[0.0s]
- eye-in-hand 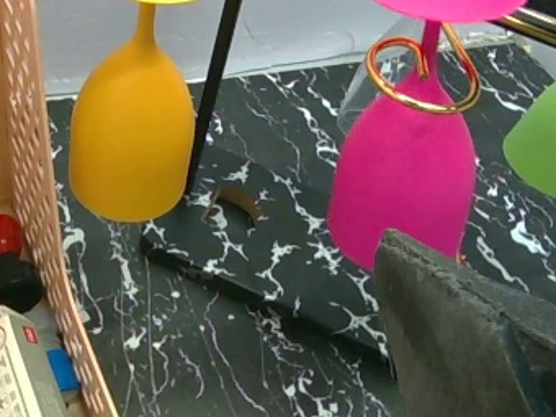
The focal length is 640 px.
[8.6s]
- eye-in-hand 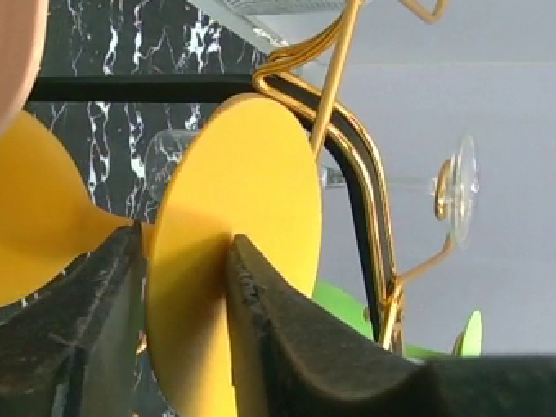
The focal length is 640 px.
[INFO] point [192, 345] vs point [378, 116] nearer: Point [192, 345].
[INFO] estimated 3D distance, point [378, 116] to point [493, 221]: 0.202m.
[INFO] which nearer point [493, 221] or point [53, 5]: Point [53, 5].
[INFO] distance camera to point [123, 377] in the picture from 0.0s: 0.472m.
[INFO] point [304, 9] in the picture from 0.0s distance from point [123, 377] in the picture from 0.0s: 0.480m.
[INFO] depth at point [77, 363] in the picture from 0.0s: 0.417m.
